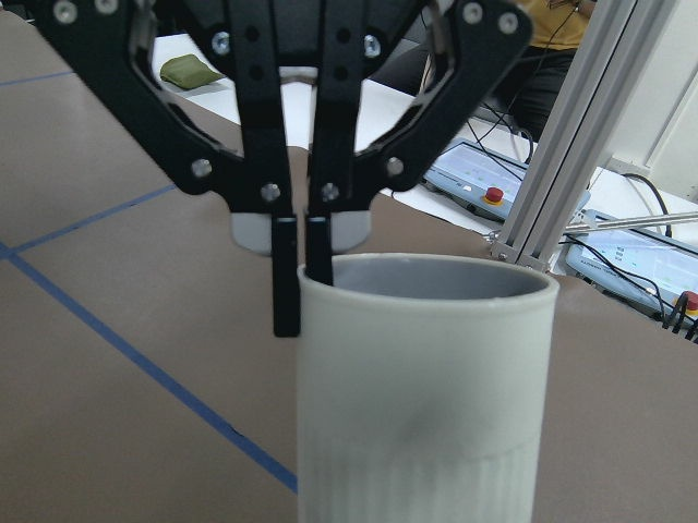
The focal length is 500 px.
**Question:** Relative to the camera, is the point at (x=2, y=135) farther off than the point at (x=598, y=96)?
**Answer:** yes

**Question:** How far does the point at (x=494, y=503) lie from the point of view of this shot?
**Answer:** 15.0 cm

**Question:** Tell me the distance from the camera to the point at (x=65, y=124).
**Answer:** 71.8 cm

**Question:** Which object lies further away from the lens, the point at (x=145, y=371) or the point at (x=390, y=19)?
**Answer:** the point at (x=145, y=371)

